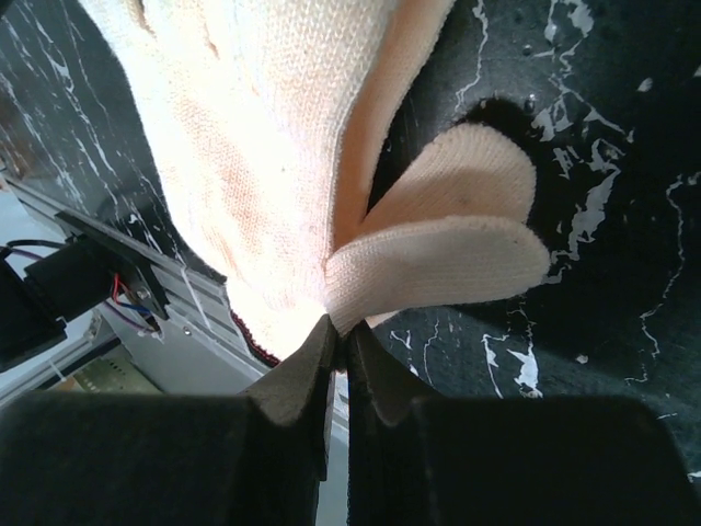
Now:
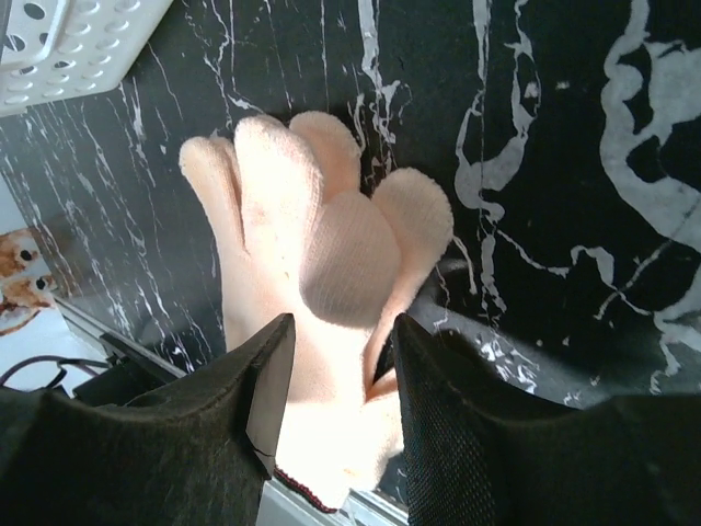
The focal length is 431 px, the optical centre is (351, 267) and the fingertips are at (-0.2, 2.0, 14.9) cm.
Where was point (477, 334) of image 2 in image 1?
[527, 97]
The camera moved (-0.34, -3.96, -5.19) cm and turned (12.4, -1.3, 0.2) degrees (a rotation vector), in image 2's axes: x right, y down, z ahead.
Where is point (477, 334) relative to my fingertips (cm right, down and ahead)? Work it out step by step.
Match in image 1: (527, 97)
Lens distortion: small
With the camera's turn undone = (527, 97) rotated by (-12.4, 1.3, -0.2) degrees = (527, 196)
Parallax in y = 196 - 334 = -138 px
Pixels from centre = 196 - 267 = -71 px
Depth = (focal length · move down - pixels from centre · move ahead) / parallax = (431 · (-3.96) - (-71) · (-5.19)) / (-138) = (-1706.76 - 368.49) / (-138) = -2075.25 / (-138) = 15.0 cm
Right of the camera = (x - centre x) · depth / focal length = (477 - 351) · 15.0 / 431 = 4.4 cm
Down from the camera = (y - centre y) · depth / focal length = (334 - 267) · 15.0 / 431 = 2.3 cm
From the fingertips = (right, down, depth) - fingertips = (4.4, 2.3, 15.0) - (-0.2, 2.0, 14.9) = (4.6, 0.3, 0.1) cm
Would the fingertips close on that exact spot? maybe
